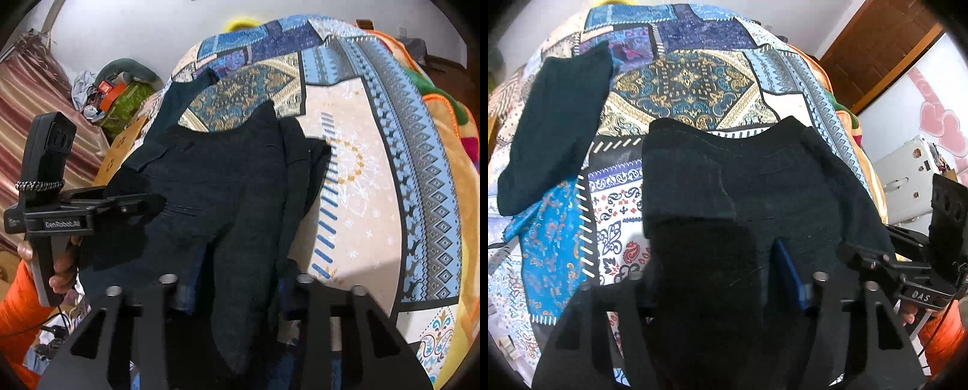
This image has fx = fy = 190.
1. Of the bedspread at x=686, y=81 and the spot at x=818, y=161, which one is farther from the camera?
The bedspread at x=686, y=81.
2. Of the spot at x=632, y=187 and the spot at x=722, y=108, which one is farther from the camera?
The spot at x=722, y=108.
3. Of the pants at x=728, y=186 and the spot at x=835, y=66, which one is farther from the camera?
The spot at x=835, y=66.
